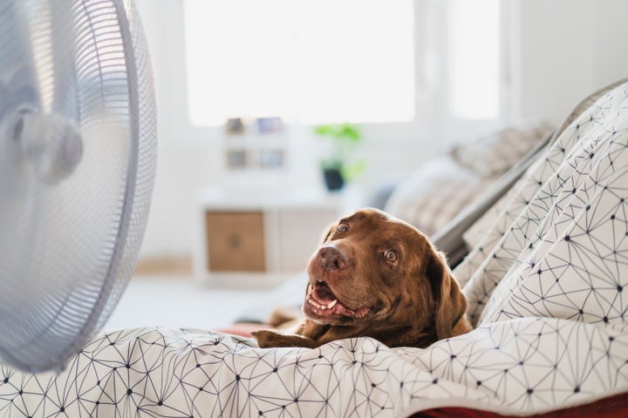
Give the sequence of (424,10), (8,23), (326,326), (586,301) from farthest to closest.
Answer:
(424,10), (326,326), (586,301), (8,23)

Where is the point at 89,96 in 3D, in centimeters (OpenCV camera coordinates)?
(-25, -13, 77)

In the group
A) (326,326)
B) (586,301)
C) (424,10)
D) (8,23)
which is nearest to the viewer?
(8,23)

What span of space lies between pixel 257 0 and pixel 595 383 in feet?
14.0

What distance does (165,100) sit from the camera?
4867 mm

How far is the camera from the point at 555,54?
9.39 ft

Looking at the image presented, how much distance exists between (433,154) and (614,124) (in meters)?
3.60

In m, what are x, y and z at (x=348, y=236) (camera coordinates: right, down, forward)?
(0.06, 0.05, 1.29)

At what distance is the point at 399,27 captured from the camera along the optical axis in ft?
14.7

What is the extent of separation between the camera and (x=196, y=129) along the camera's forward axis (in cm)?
495

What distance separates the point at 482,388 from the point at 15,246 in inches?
21.4

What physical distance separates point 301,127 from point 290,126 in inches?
3.0

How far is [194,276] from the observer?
4.52 meters

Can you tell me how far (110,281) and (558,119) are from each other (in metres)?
2.56

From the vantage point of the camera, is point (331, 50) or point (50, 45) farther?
point (331, 50)

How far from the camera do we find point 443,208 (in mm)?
2520

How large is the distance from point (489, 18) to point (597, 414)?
10.8 feet

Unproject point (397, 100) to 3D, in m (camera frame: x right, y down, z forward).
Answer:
(0.56, -0.73, 4.62)

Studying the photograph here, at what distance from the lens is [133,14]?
2.69 ft

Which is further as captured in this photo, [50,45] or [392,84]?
[392,84]

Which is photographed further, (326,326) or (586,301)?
(326,326)

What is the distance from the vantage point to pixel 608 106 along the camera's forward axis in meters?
1.17

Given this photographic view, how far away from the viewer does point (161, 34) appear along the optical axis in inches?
187
